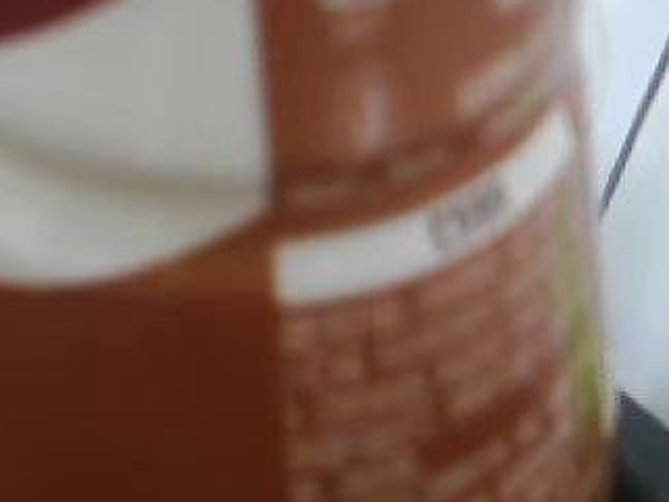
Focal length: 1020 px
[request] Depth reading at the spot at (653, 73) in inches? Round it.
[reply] 16
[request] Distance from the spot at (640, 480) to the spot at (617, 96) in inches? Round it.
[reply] 14
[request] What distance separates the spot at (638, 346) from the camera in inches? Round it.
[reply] 19
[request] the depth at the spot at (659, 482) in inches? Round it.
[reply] 3
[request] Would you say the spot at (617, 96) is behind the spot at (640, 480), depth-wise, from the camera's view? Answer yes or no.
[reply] yes
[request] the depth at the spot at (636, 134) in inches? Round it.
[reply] 17
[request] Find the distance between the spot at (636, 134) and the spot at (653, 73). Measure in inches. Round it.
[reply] 1
